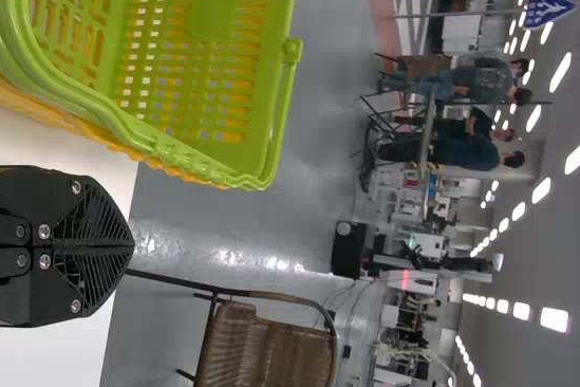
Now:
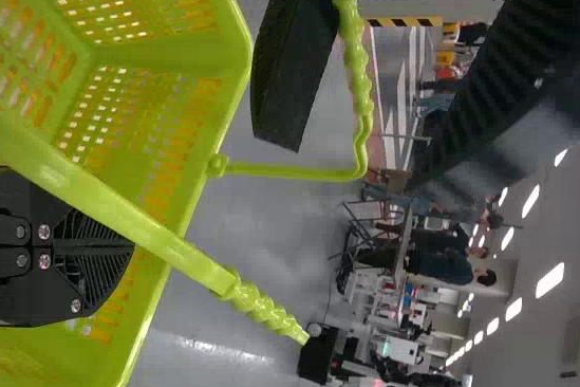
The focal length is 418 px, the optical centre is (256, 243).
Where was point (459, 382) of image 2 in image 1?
[489, 261]
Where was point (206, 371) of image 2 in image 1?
[249, 271]
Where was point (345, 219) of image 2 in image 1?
[364, 114]
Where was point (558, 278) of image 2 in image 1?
out of view
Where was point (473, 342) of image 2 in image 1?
[498, 230]
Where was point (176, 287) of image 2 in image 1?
[214, 190]
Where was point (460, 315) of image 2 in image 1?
[483, 206]
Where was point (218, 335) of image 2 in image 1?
[256, 237]
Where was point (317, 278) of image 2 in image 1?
[340, 178]
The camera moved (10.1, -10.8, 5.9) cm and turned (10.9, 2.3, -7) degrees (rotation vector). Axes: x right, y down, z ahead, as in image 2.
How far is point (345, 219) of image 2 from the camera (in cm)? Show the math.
In image 1: (364, 114)
Lens distortion: small
Without the rotation = (364, 114) rotated by (-10.9, -2.3, 7) degrees = (352, 210)
Parallax in y = 210 - 219 = -9 px, too small to triangulate
Estimated depth ≈ 494.9 cm
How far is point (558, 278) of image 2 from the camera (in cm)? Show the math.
In image 1: out of view, so can't triangulate
Estimated depth ≈ 544.5 cm
